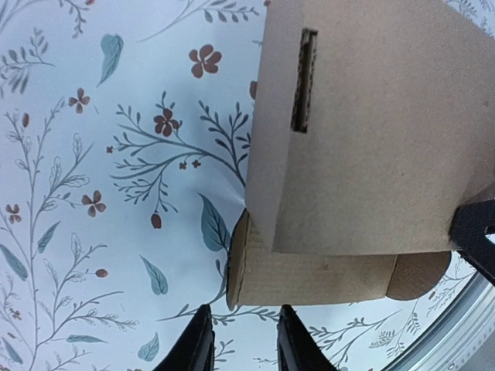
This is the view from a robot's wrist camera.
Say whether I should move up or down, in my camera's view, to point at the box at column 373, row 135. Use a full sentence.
Going by the hand-eye camera, the hand must shift toward the box at column 373, row 135 up.
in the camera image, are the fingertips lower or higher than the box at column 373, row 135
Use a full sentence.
In the camera image, the fingertips appear lower than the box at column 373, row 135.
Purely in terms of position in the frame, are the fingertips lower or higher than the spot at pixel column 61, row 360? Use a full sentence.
The fingertips are higher in the frame.
